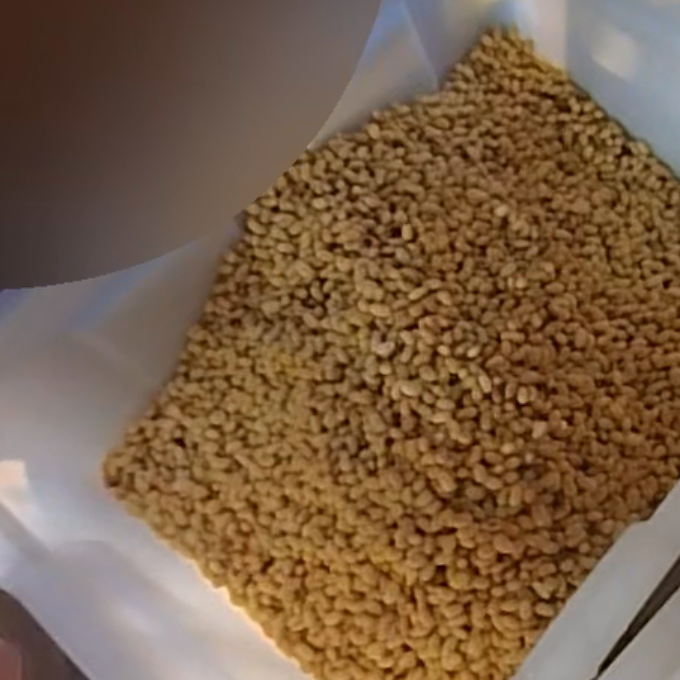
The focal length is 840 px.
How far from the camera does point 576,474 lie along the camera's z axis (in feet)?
1.878

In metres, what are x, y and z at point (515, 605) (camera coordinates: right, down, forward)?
(0.119, 0.179, 0.553)

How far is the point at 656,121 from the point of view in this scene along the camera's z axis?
725 millimetres

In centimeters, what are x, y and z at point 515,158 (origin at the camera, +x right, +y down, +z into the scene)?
(16.0, -16.3, 74.2)

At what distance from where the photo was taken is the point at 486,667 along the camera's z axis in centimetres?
57.6

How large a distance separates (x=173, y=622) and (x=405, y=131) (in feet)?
1.431

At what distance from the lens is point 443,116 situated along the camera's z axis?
0.766 meters

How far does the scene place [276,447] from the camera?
2.229 ft

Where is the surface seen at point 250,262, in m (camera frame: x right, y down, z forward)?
(-0.065, -0.062, 0.706)

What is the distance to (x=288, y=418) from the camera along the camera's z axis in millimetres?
671

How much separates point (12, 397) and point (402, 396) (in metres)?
0.275

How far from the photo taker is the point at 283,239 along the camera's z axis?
2.273 feet

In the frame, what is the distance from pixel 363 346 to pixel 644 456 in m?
0.224

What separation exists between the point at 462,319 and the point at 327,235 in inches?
5.22

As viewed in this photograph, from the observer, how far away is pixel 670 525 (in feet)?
1.424

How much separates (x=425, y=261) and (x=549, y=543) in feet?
0.781

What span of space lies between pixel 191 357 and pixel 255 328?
0.225ft

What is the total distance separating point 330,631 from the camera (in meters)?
0.627
